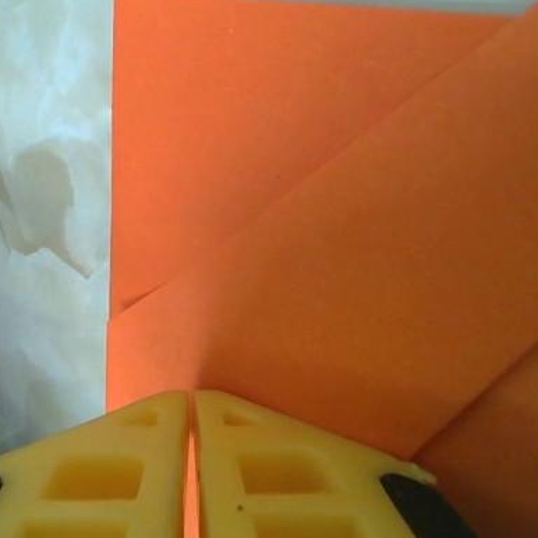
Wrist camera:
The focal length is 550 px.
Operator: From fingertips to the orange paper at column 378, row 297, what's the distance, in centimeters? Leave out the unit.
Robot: 4.3
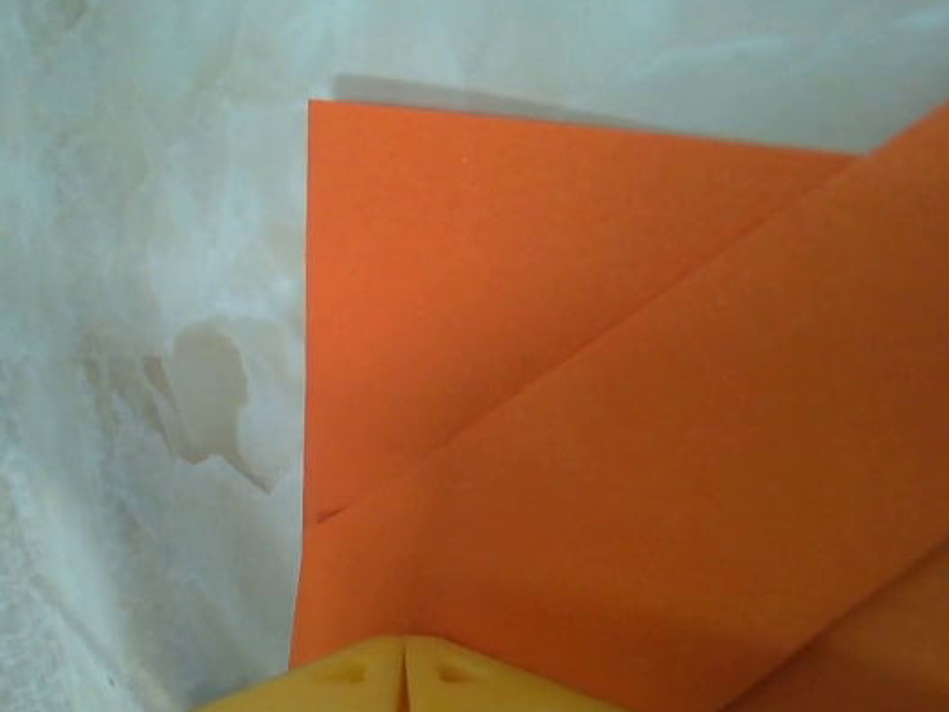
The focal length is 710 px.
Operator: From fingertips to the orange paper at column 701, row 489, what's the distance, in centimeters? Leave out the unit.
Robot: 4.9
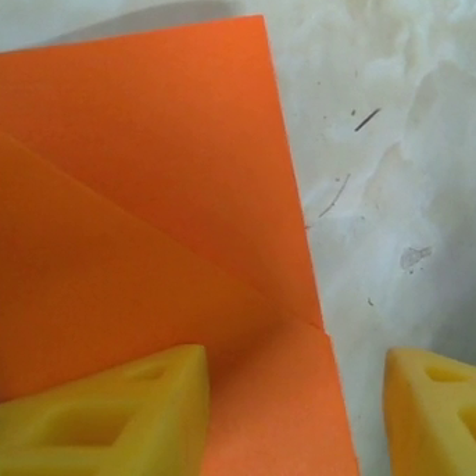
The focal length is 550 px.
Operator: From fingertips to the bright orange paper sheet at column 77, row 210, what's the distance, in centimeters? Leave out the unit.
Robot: 4.6
